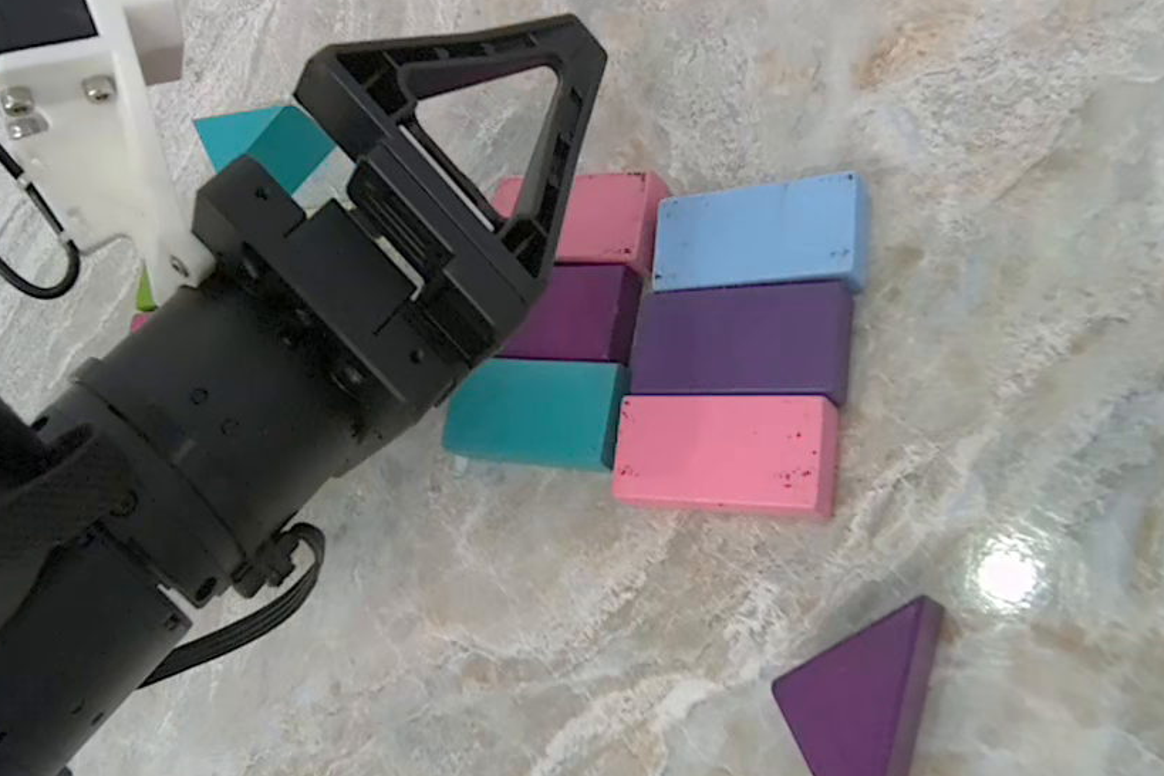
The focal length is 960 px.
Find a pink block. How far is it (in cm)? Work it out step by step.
Position in the image: (705, 452)
Opposite edges: (617, 443), (835, 458)
Size in pixels = sqrt((835 - 617)^2 + (458 - 443)^2) = 219 px
Actual size: about 6.3 cm
Distance from the camera = focal length * actual size / size in pixels = 960 * 6.3 / 219 = 27.6 cm
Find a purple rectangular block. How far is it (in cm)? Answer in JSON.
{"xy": [582, 316], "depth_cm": 30.1}
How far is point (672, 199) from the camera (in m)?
0.294
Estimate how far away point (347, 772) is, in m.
0.316
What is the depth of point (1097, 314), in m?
0.240
